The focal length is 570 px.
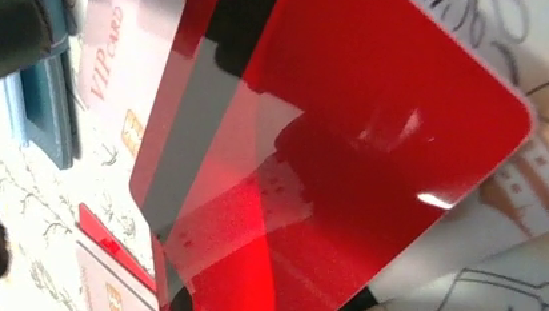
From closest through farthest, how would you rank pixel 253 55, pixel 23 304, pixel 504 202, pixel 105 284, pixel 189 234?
pixel 504 202
pixel 253 55
pixel 189 234
pixel 105 284
pixel 23 304

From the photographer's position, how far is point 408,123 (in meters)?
0.074

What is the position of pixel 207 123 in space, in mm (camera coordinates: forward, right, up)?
(107, -13, 6)

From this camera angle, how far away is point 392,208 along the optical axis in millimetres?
80

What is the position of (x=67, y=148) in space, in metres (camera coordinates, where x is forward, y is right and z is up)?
(0.159, -0.060, 0.002)

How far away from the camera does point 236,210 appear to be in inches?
4.22

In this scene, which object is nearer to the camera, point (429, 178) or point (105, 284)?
point (429, 178)

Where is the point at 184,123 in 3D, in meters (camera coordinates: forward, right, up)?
(0.113, -0.018, 0.006)

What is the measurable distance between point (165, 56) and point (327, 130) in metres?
0.043

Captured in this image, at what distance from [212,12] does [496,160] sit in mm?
51

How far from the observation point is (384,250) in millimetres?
84

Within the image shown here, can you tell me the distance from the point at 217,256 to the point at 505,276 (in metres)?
0.059

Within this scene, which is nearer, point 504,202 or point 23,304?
point 504,202

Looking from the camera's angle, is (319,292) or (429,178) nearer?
(429,178)

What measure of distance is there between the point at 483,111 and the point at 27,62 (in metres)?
0.093

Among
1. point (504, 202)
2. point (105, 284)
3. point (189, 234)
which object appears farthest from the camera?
point (105, 284)

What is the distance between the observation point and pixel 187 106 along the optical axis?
11.0cm

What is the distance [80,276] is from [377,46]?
15.6cm

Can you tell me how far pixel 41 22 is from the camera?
4.41 inches

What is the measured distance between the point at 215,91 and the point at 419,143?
41 millimetres

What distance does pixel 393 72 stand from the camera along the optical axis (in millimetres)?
73

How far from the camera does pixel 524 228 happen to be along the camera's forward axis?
0.070 meters

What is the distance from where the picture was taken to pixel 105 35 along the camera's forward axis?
5.02 inches
